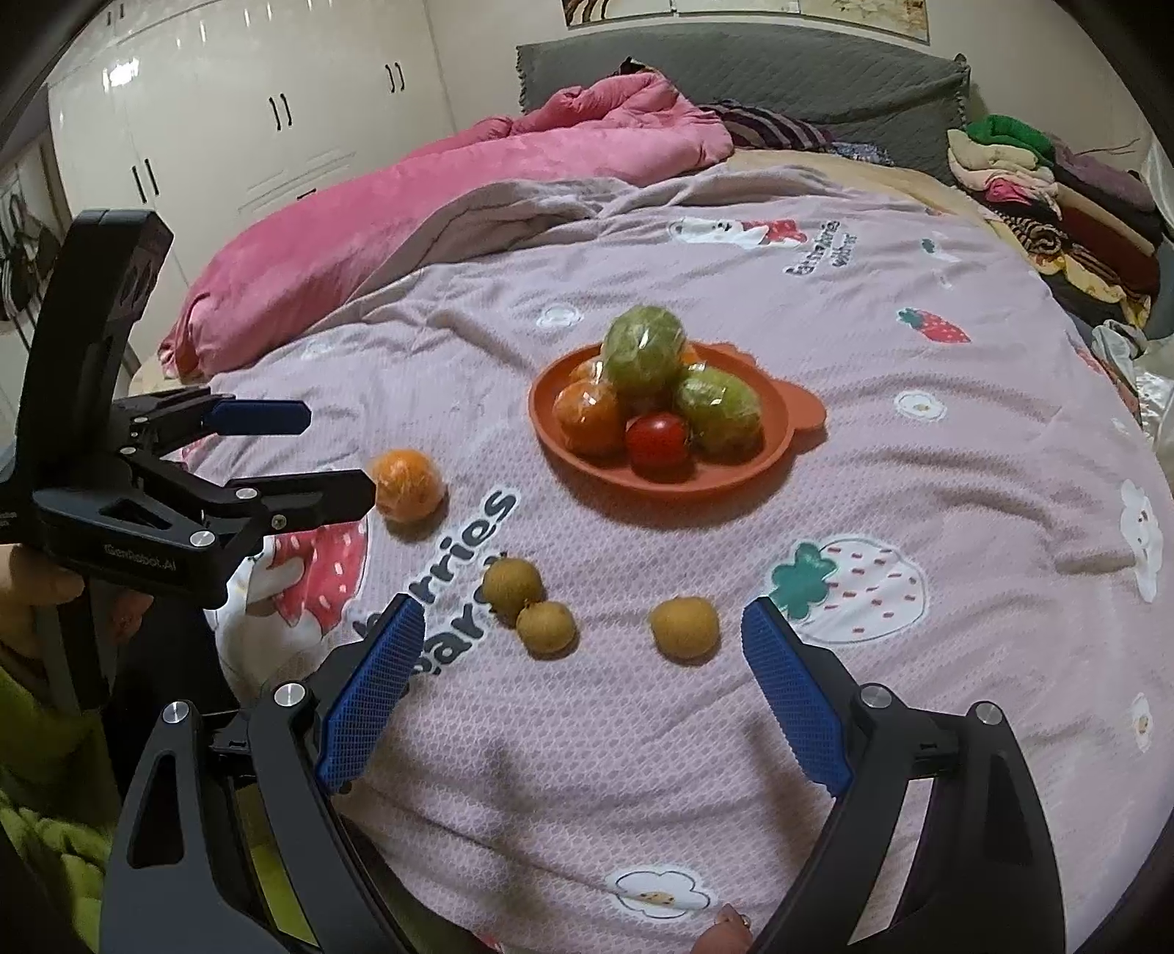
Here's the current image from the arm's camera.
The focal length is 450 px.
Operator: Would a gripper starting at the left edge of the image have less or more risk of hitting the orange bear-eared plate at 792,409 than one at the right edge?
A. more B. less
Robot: B.
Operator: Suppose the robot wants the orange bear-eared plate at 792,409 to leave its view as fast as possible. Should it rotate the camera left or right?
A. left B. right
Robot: A.
